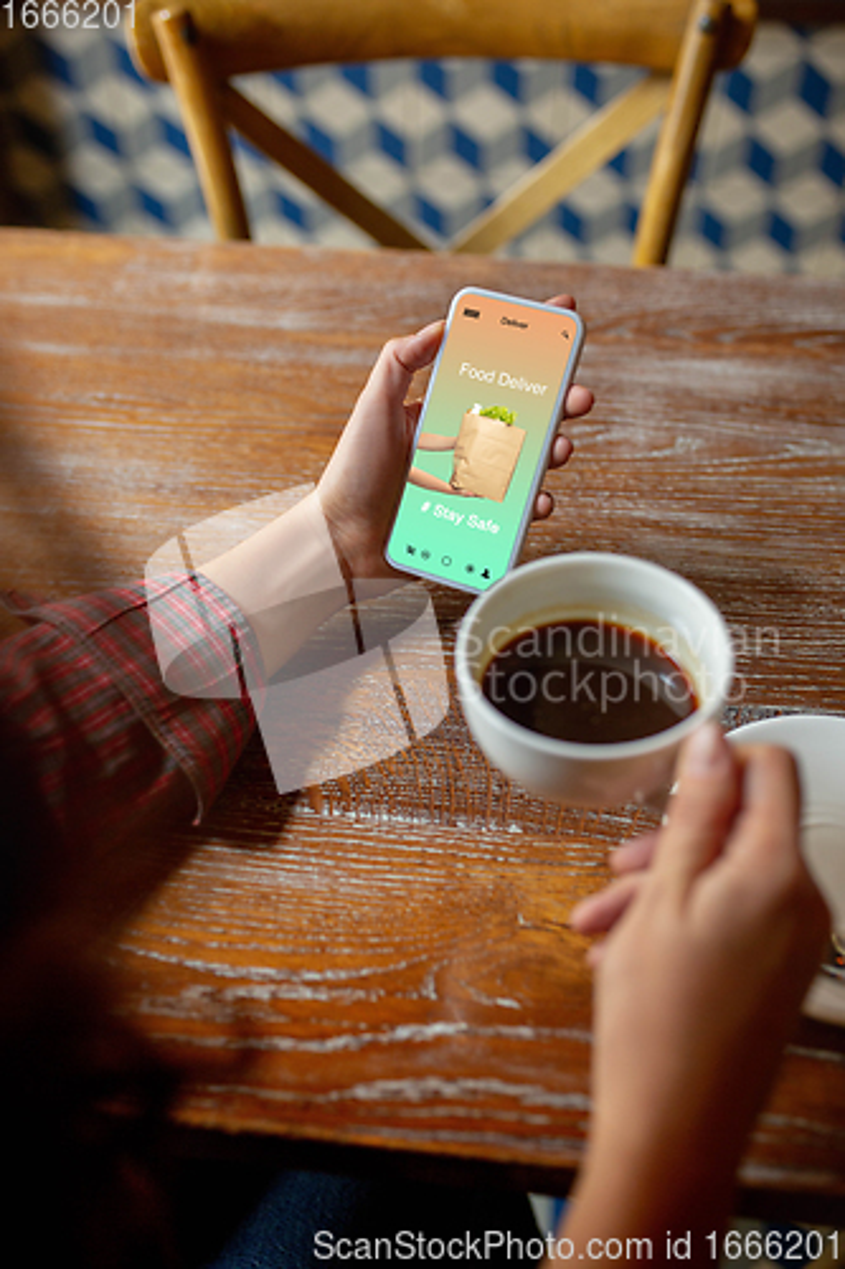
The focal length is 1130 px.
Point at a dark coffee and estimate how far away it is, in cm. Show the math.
Location: (589, 683)
Edge pixels: (485, 673), (694, 694)
Size in pixels = √((694 − 485)² + (694 − 673)²) = 210 px
Physical size ≈ 7.9 cm
Distance = focal length × physical size / size in pixels = 1130 × 7.9 / 210 = 42.5 cm
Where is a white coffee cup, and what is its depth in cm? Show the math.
Location: (592, 602)
Edge pixels: (496, 765), (688, 582)
Size in pixels = √((688 − 496)² + (765 − 582)²) = 265 px
Physical size ≈ 9.5 cm
Distance = focal length × physical size / size in pixels = 1130 × 9.5 / 265 = 40.5 cm
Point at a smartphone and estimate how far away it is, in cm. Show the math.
Location: (483, 437)
Edge pixels: (440, 579), (526, 300)
Size in pixels = √((526 − 440)² + (579 − 300)²) = 292 px
Physical size ≈ 13.3 cm
Distance = focal length × physical size / size in pixels = 1130 × 13.3 / 292 = 51.5 cm
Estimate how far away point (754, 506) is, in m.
0.555
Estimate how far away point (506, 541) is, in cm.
51.0
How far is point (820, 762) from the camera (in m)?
0.425
